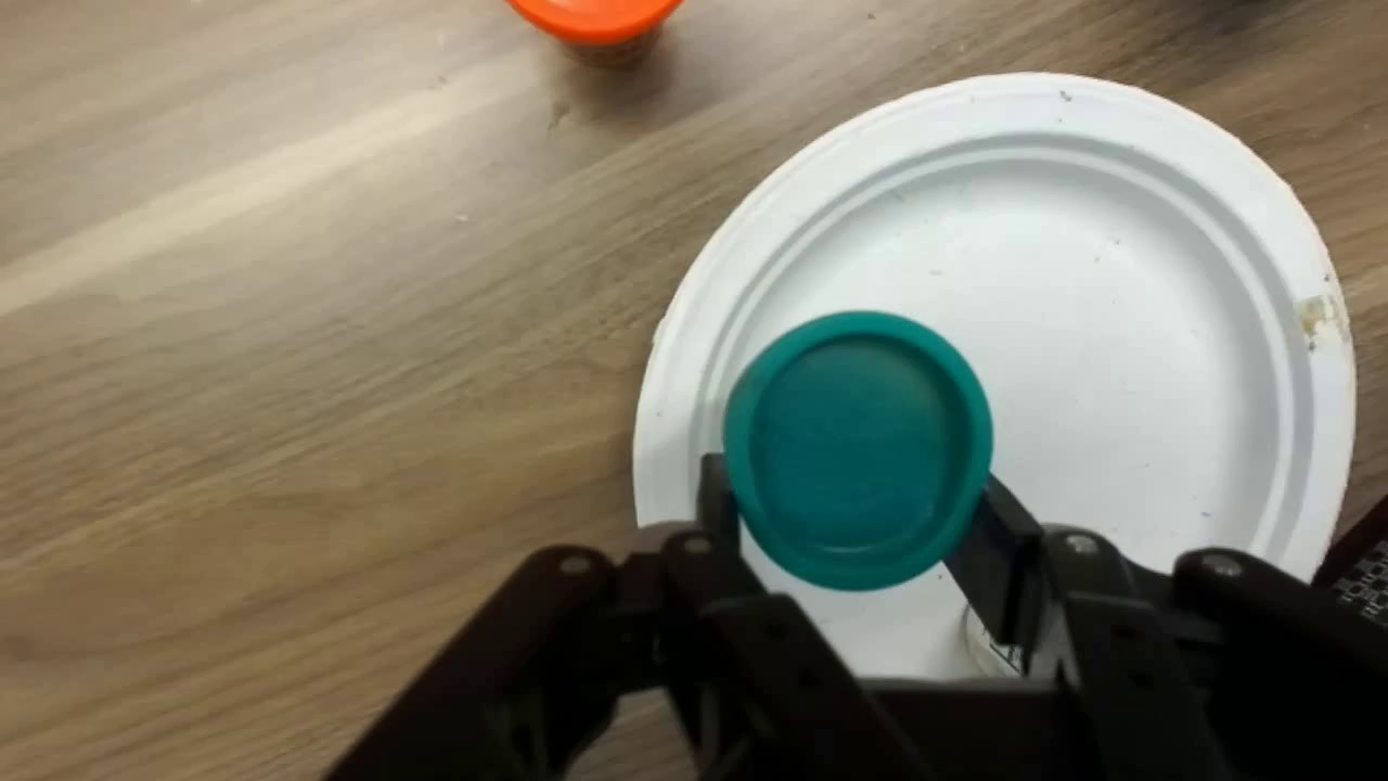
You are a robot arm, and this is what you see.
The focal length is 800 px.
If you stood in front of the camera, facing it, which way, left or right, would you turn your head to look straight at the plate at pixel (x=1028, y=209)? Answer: Left.
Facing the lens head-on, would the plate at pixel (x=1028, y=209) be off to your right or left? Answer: Left.
